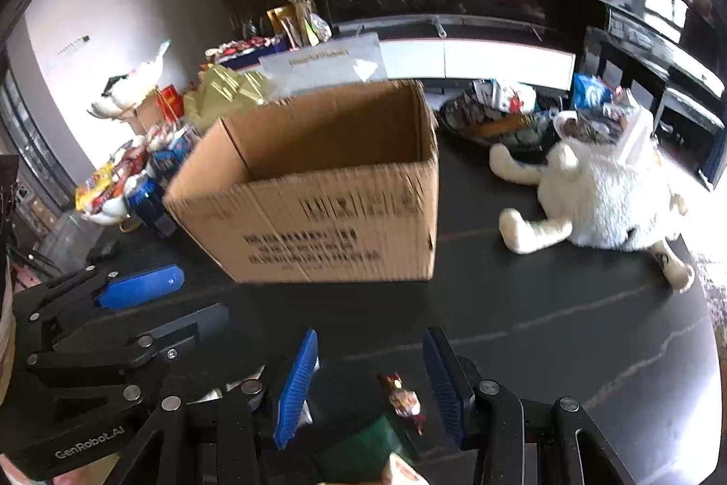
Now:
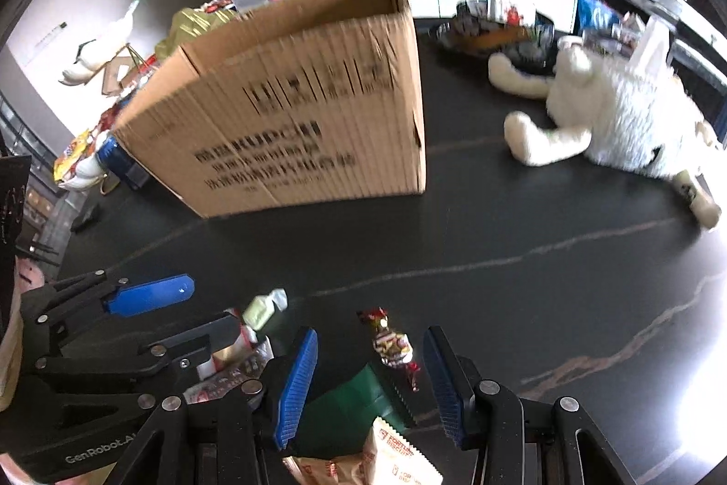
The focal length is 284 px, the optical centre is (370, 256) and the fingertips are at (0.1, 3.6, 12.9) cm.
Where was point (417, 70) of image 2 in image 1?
[436, 199]
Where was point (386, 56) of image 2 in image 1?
[415, 192]
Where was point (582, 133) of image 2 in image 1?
[564, 224]
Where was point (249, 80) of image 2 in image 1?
[305, 195]
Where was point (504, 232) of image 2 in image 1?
[495, 311]
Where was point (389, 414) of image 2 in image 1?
[400, 451]
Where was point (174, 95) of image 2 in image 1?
[237, 194]
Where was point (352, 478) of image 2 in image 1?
out of view
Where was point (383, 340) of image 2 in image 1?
[397, 396]
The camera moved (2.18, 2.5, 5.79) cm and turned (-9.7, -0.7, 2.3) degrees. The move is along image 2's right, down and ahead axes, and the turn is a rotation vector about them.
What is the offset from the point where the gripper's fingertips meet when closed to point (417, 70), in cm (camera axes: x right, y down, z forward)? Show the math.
Match in image 1: (436, 199)
Lens distortion: too large to triangulate
Estimated depth ~ 12.9 cm
Right of the camera ~ 2.6 cm
Down from the camera ~ -10.1 cm
Offset = (right, down, depth) - fingertips = (2.6, -10.1, 12.9) - (0.1, 3.6, 12.9) = (2.5, -13.7, 0.0) cm
Between the fingers? no
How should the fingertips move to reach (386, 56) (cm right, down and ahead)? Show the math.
Match in image 1: (415, 192)
Lens distortion: too large to triangulate
Estimated depth ~ 11.5 cm
Right of the camera ~ 0.8 cm
Down from the camera ~ -9.9 cm
Offset = (right, down, depth) - fingertips = (0.8, -9.9, 11.5) - (0.1, 3.6, 12.9) = (0.7, -13.5, -1.4) cm
Between the fingers? no
